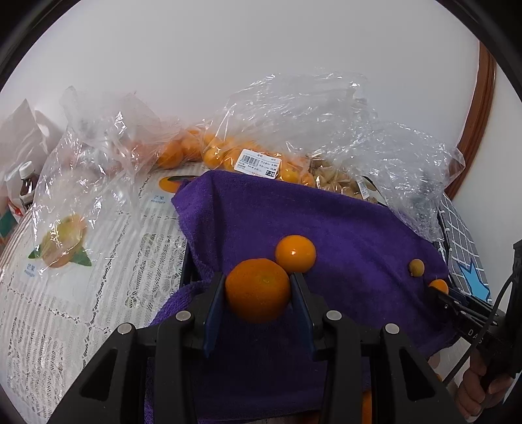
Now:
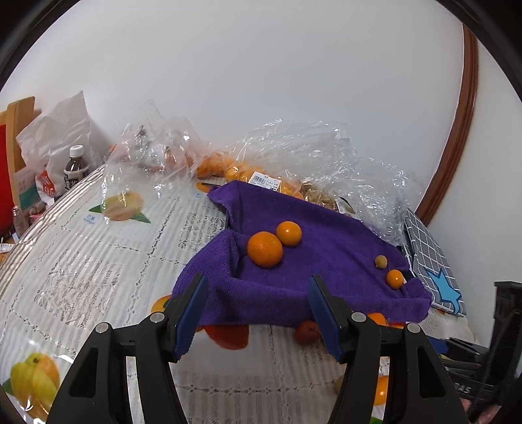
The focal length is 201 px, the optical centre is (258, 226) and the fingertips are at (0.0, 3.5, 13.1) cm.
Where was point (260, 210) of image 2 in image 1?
[251, 211]
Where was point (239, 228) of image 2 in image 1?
[216, 257]
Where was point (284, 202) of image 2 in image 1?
[286, 194]
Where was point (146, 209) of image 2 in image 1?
[89, 240]
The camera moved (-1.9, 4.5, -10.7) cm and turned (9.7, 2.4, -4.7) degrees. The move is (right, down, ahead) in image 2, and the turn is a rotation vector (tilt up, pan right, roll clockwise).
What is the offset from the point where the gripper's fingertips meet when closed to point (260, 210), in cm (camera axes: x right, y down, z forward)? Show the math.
In image 1: (251, 211)
Lens distortion: small
Without the rotation = (251, 211) rotated by (-9.7, -2.4, 4.7) degrees = (242, 244)
Disparity in y = 244 - 210 = 34 px
Pixels from centre = 244 - 226 = 18 px
Depth = (focal length * move down - pixels from centre * move ahead) / disparity = (201 * 4.5 - 18 * (-10.7)) / 34 = (904.5 - (-192.6)) / 34 = 1097.1 / 34 = 32.3 cm
Right of the camera = (x - centre x) * depth / focal length = (260 - 258) * 32.3 / 201 = 0.3 cm
Down from the camera = (y - centre y) * depth / focal length = (210 - 226) * 32.3 / 201 = -2.6 cm
From the fingertips = (right, down, depth) - fingertips = (0.3, -2.6, 32.3) - (0.0, 3.5, 13.1) = (0.3, -6.1, 19.2) cm
If I closed now, would that point be between the fingertips? no
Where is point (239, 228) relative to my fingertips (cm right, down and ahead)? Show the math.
In image 1: (216, 257)
Lens distortion: small
Without the rotation = (216, 257) rotated by (-9.7, -2.4, 4.7) degrees = (201, 289)
Disparity in y = 289 - 228 = 61 px
Pixels from centre = 289 - 226 = 63 px
Depth = (focal length * move down - pixels from centre * move ahead) / disparity = (201 * 4.5 - 63 * (-10.7)) / 61 = (904.5 - (-674.1)) / 61 = 1578.6 / 61 = 25.9 cm
Right of the camera = (x - centre x) * depth / focal length = (239 - 258) * 25.9 / 201 = -2.4 cm
Down from the camera = (y - centre y) * depth / focal length = (228 - 226) * 25.9 / 201 = 0.3 cm
From the fingertips = (right, down, depth) - fingertips = (-2.4, 0.3, 25.9) - (0.0, 3.5, 13.1) = (-2.4, -3.2, 12.8) cm
If I closed now, would that point be between the fingertips? no
